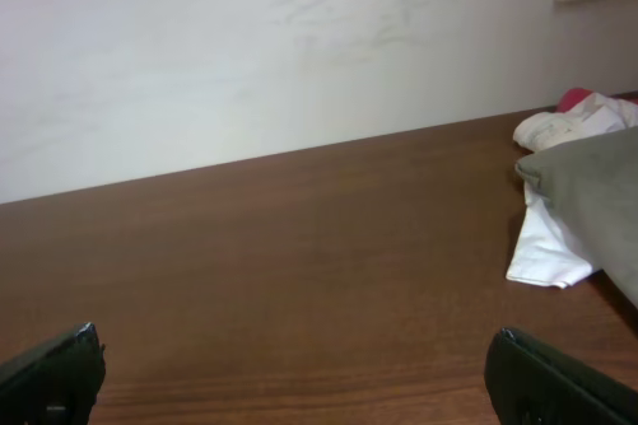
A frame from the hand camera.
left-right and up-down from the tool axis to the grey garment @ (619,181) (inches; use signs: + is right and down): (11.0, 2.6)
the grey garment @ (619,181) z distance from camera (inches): 13.9
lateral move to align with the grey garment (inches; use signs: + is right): 11.0
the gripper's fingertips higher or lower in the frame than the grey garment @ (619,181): lower
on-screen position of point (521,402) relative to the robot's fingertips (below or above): below
